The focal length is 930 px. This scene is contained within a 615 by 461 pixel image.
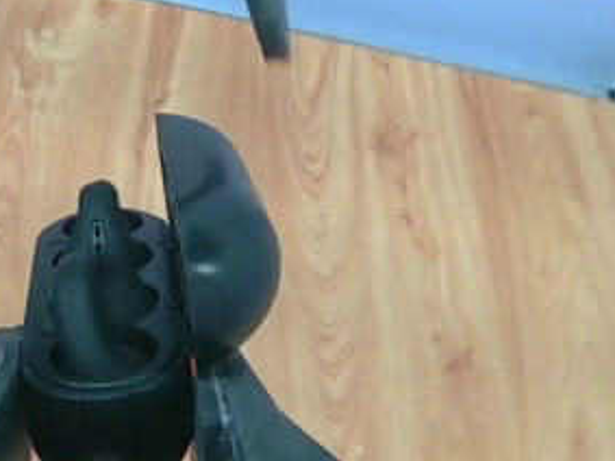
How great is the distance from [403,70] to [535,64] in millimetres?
175

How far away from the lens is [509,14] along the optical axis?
2.792 feet

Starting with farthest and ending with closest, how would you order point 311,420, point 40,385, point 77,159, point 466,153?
point 466,153
point 77,159
point 311,420
point 40,385

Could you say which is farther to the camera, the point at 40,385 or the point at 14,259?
the point at 14,259

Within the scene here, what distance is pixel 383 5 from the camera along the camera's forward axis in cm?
84.0

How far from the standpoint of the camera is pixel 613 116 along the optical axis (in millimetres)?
818

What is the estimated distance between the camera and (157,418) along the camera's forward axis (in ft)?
0.389

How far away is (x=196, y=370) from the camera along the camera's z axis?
122 millimetres

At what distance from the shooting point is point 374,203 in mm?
667

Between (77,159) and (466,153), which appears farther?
(466,153)

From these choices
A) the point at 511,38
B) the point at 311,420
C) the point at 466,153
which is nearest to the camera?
the point at 311,420

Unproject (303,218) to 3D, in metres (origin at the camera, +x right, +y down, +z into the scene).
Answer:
(-0.005, -0.008, 0.637)

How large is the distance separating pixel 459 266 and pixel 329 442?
0.176m

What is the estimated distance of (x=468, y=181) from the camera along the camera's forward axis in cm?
71.3

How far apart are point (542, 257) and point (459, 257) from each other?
64mm

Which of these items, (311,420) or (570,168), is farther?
(570,168)

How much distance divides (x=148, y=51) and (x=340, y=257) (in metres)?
0.218

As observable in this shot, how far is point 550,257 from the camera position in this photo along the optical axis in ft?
2.256

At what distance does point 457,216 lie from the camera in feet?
2.243

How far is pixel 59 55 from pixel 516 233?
349 millimetres

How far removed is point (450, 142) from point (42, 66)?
0.310 metres

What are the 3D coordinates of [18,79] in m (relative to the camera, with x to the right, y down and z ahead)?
(-0.203, -0.107, 0.635)

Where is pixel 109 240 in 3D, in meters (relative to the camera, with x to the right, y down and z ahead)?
(-0.027, 0.001, 0.126)
